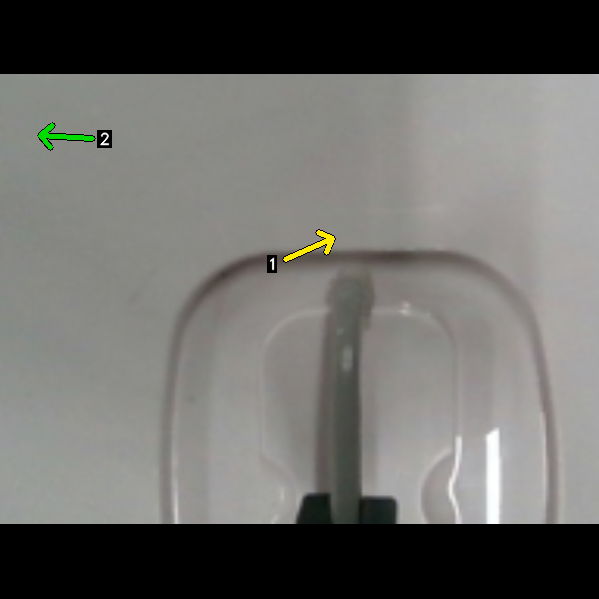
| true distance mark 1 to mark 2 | 80mm. |
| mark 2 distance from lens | 199mm. |
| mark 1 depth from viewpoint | 194mm. |
